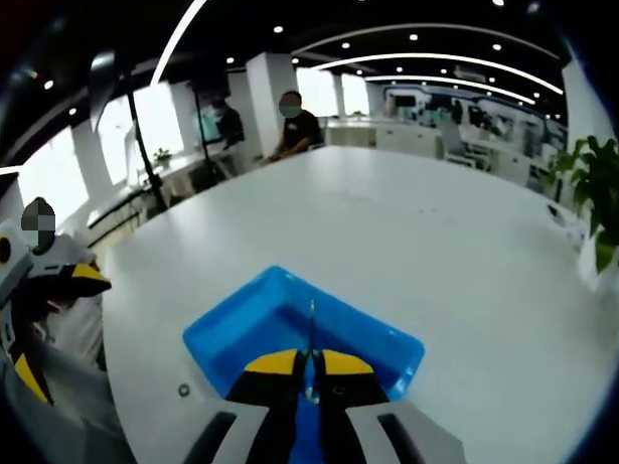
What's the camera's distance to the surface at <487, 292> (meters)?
About 0.200 meters

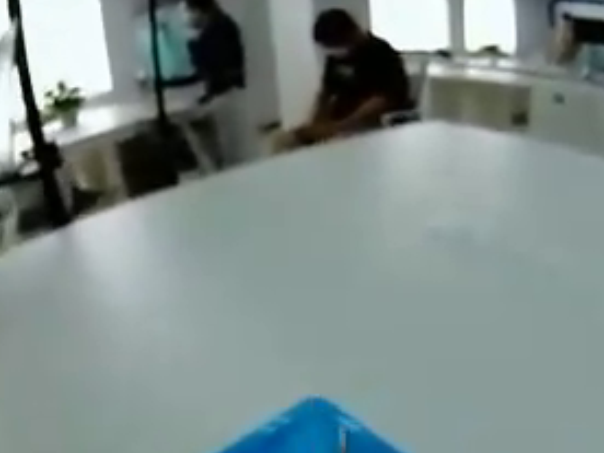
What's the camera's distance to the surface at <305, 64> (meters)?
About 3.871 meters

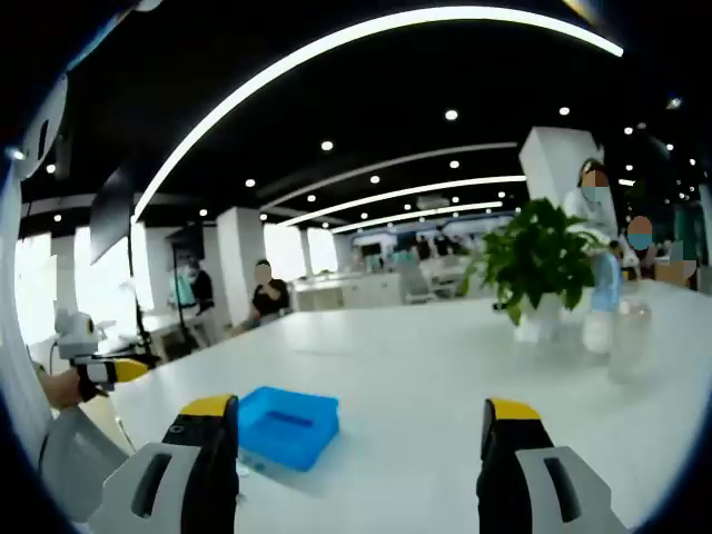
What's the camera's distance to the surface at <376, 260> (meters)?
About 4.756 meters

